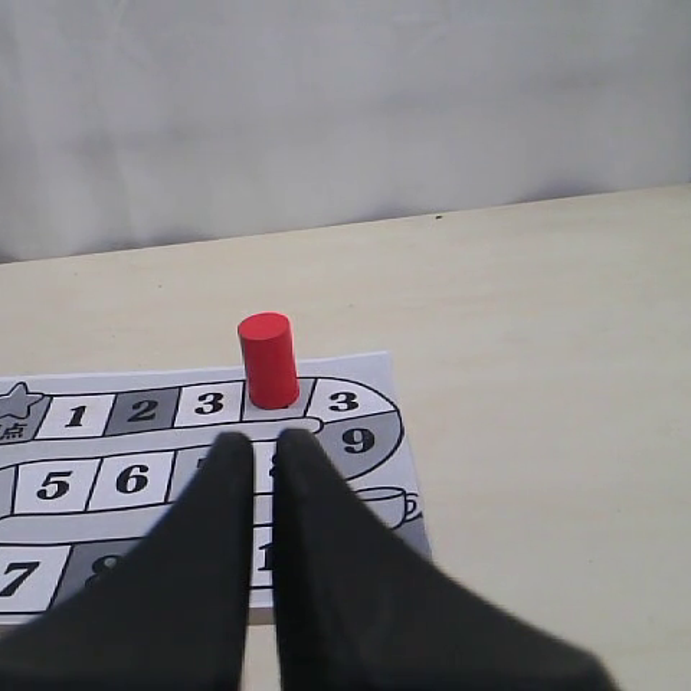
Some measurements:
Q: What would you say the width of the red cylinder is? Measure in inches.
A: Around 1.2 in
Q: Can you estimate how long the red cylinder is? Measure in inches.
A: Around 2.5 in
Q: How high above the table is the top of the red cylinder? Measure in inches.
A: Around 2.0 in
